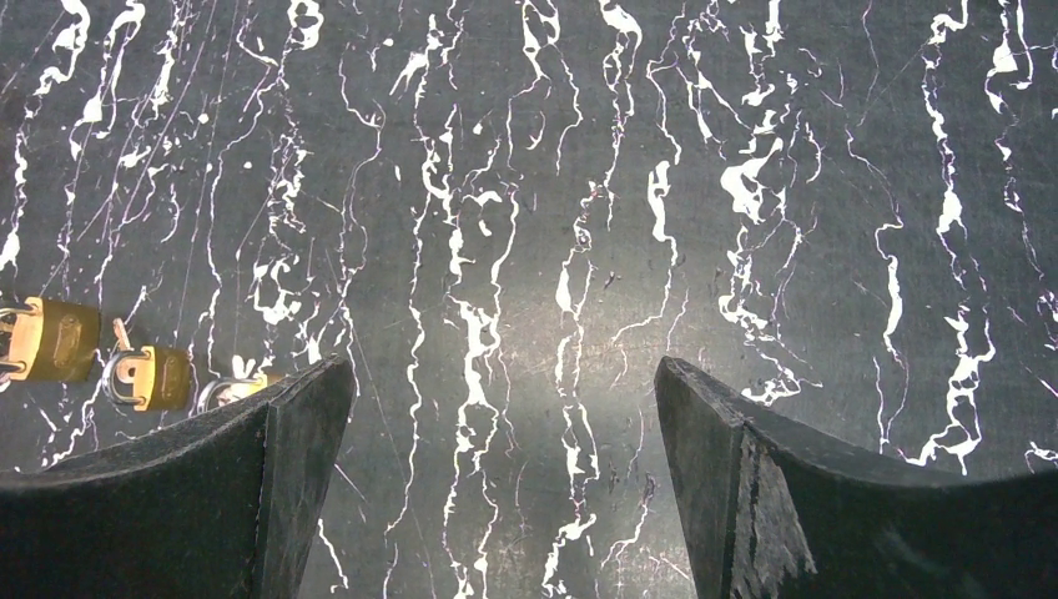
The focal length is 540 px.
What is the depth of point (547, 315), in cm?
33.3
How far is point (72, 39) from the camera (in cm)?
38.1
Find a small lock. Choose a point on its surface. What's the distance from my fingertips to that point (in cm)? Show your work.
Where the fingertips would meet: at (501, 369), depth ≈ 14.9 cm
Small lock: at (53, 331), depth ≈ 31.3 cm
Ahead = object depth − fingertip depth = 31.3 − 14.9 = 16.4 cm
Right of the fingertips ≈ -27.1 cm
Down from the fingertips ≈ -0.2 cm
Straight-line distance = √(ahead² + right² + down²) = √(16.4² + (-27.1)² + (-0.2)²) = 31.7 cm
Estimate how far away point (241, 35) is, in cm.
37.4
